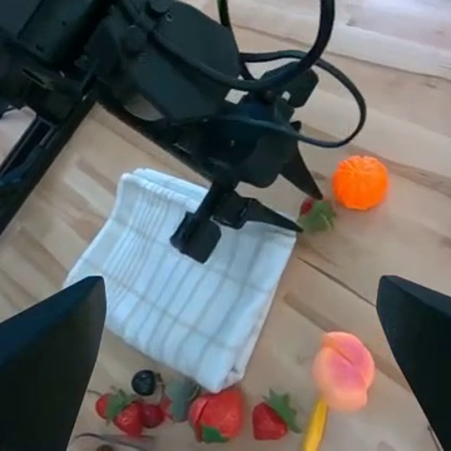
- How far do the fingertips need to slide left or right to match up with the peach seen at (343, 368)?
a. left 9.2 centimeters
b. right 9.2 centimeters
- b
- Please find the distance between the cloth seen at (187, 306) and the gripper's fingertips.
a. 64.0 centimeters
b. 31.0 centimeters
c. 132.1 centimeters
d. 15.0 centimeters
- b
- How far must the end effector move forward until its tips are level with the peach seen at (343, 368)?
a. 16.7 centimeters
b. 71.4 centimeters
c. 34.5 centimeters
d. 8.0 centimeters
- a
